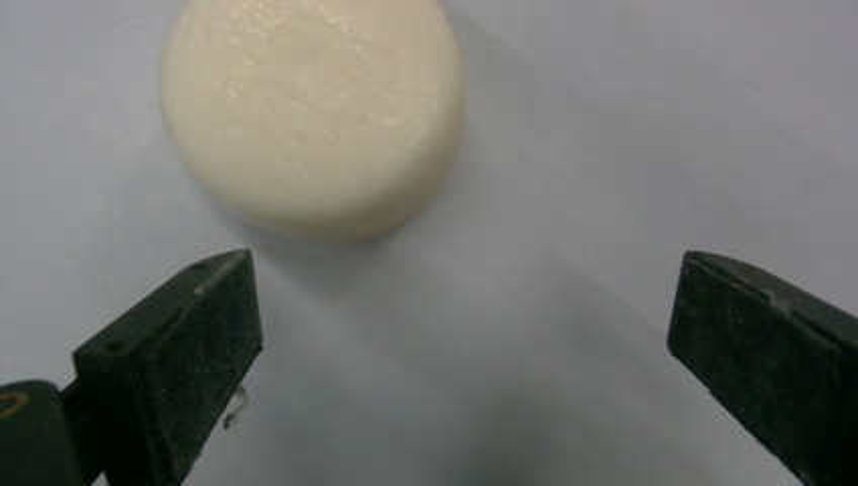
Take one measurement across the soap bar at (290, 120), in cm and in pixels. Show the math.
Actual span ≈ 5.9 cm
Opposite edges: (166, 120), (462, 120)
Apparent span = 462 − 166 = 296 px
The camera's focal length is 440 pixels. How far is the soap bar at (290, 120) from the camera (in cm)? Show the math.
Distance from the camera = focal length × actual span ÷ apparent span = 440 × 5.9 ÷ 296 = 8.8 cm
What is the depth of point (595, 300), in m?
0.115
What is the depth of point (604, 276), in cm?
11.6
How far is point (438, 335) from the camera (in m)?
0.114
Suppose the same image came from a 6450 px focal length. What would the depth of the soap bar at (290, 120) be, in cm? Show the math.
Distance from the camera = focal length × actual span ÷ apparent span = 6450 × 5.9 ÷ 296 = 128.6 cm
